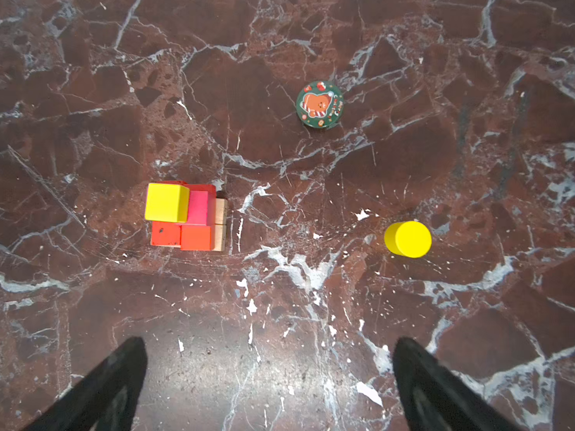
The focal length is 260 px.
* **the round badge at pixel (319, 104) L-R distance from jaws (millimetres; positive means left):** -58
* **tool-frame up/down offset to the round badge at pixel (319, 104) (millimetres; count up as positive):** +48
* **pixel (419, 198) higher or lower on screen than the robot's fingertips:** higher
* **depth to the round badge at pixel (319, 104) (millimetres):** 275
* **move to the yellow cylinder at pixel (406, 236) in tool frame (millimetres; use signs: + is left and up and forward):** -126, -43, +131
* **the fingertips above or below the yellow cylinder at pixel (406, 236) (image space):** below
